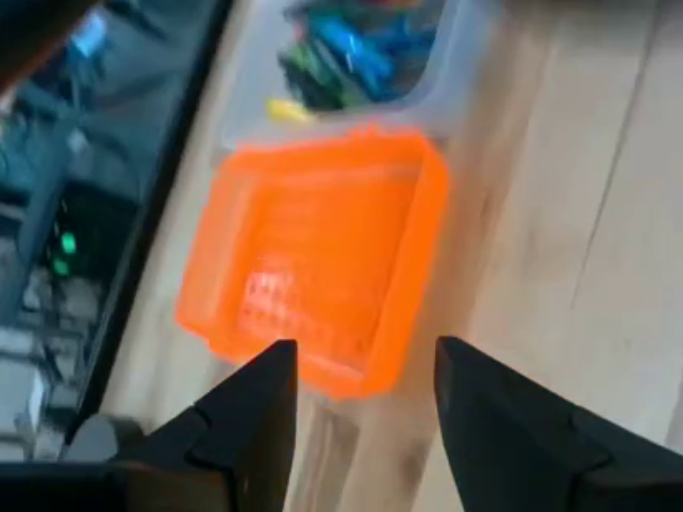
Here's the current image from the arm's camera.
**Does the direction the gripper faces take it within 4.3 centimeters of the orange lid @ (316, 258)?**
nope

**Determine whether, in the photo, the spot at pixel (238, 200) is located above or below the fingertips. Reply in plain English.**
The spot at pixel (238, 200) appears above the fingertips in the photo.

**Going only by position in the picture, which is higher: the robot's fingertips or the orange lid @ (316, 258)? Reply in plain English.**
The orange lid @ (316, 258) is higher in the picture.

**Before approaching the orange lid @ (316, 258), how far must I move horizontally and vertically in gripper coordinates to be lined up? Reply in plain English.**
Go 1.3 centimeters left and 5.3 centimeters down.

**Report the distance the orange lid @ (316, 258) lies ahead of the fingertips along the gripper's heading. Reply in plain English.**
That'd be 22.7 centimeters.

